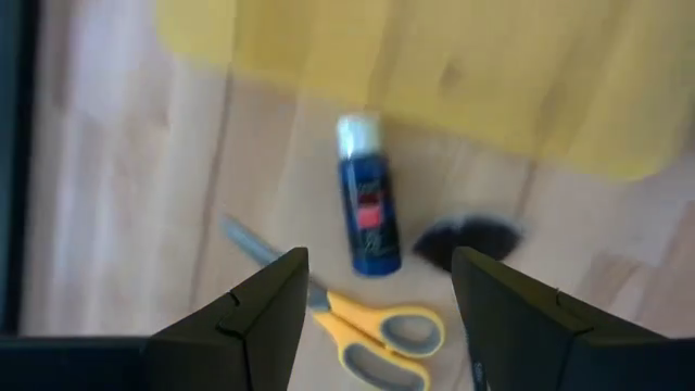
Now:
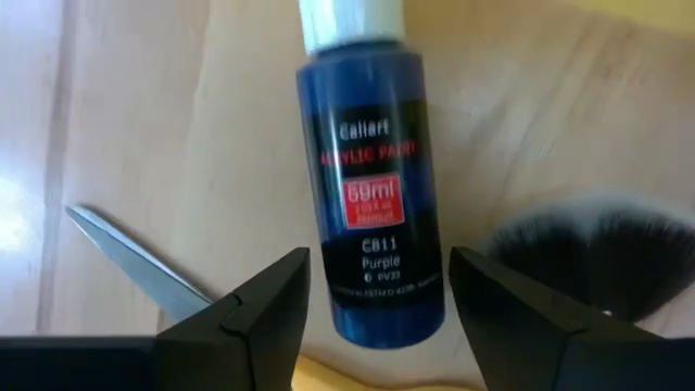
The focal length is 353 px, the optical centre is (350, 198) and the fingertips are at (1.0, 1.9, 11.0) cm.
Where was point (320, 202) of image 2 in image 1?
[347, 216]
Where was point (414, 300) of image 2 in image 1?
[388, 255]
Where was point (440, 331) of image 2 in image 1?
[400, 272]
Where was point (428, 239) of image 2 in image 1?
[392, 230]
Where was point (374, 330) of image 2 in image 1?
[371, 268]
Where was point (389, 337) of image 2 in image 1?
[375, 272]
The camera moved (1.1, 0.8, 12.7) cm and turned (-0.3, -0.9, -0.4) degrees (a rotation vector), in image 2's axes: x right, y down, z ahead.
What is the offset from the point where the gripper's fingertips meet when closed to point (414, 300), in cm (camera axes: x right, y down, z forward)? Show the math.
Match in image 1: (388, 255)
Lens distortion: small
With the camera's turn undone = (388, 255) rotated by (0.3, 0.9, 0.4) degrees = (393, 253)
Parallax in y = 253 - 300 = -47 px
Pixels from centre = 253 - 198 = 55 px
Depth = (focal length * move down - pixels from centre * move ahead) / parallax = (353 * 0.8 - 55 * 12.7) / (-47) = (282.4 - 698.5) / (-47) = -416.1 / (-47) = 8.9 cm
Right of the camera = (x - centre x) * depth / focal length = (414 - 350) * 8.9 / 353 = 1.6 cm
Down from the camera = (y - centre y) * depth / focal length = (300 - 198) * 8.9 / 353 = 2.6 cm
From the fingertips = (right, down, depth) - fingertips = (1.6, 2.6, 8.9) - (1.0, 1.9, 11.0) = (0.6, 0.7, -2.1) cm
Between the fingers? yes
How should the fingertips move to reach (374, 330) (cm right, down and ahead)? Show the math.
Match in image 1: (371, 268)
Lens distortion: small
With the camera's turn undone = (371, 268) rotated by (0.3, 0.9, 0.4) degrees = (376, 266)
Parallax in y = 266 - 330 = -64 px
Pixels from centre = 266 - 198 = 68 px
Depth = (focal length * move down - pixels from centre * move ahead) / parallax = (353 * 0.8 - 68 * 12.7) / (-64) = (282.4 - 863.6) / (-64) = -581.2 / (-64) = 9.1 cm
Right of the camera = (x - centre x) * depth / focal length = (374 - 350) * 9.1 / 353 = 0.6 cm
Down from the camera = (y - centre y) * depth / focal length = (330 - 198) * 9.1 / 353 = 3.4 cm
From the fingertips = (right, down, depth) - fingertips = (0.6, 3.4, 9.1) - (1.0, 1.9, 11.0) = (-0.4, 1.5, -1.9) cm
Between the fingers? yes
